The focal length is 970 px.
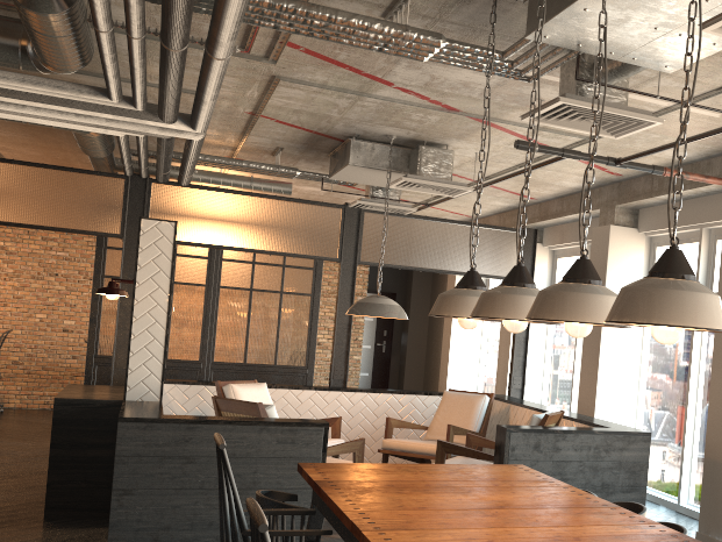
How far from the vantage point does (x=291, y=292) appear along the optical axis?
474 inches

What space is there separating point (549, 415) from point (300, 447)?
6.20 ft

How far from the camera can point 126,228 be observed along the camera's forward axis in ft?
35.3

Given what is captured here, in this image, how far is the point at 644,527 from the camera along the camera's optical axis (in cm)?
359

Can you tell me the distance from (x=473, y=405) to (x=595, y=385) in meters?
1.20

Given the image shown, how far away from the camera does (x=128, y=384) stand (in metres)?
7.75

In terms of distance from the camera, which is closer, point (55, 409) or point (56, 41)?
point (56, 41)

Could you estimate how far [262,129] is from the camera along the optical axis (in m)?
9.38

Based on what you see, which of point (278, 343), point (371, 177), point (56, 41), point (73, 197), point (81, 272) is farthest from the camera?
point (81, 272)

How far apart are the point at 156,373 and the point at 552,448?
2.83 m

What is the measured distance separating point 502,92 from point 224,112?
9.49 ft

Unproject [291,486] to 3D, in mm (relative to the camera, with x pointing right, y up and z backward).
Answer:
(-421, -1395, -6735)

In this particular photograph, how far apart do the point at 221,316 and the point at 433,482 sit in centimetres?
753

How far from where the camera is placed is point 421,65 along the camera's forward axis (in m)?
6.31

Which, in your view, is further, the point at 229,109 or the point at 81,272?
the point at 81,272

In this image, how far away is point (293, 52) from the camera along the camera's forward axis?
21.4ft

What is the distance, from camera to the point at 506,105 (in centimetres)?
699

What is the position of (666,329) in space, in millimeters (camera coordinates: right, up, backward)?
(803, -153, -2576)

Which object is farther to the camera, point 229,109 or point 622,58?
point 229,109

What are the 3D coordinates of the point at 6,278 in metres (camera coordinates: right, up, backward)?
(-4.33, -0.16, -15.21)

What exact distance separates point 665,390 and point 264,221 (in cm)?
450

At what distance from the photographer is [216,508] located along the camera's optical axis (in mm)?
6658

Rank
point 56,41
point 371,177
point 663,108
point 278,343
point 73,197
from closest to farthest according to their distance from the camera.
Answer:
1. point 56,41
2. point 663,108
3. point 371,177
4. point 73,197
5. point 278,343
